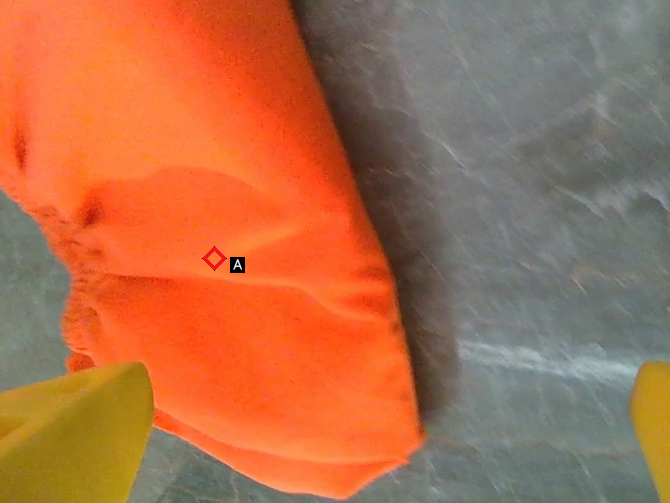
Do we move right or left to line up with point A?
left
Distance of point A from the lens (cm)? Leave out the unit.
20.1
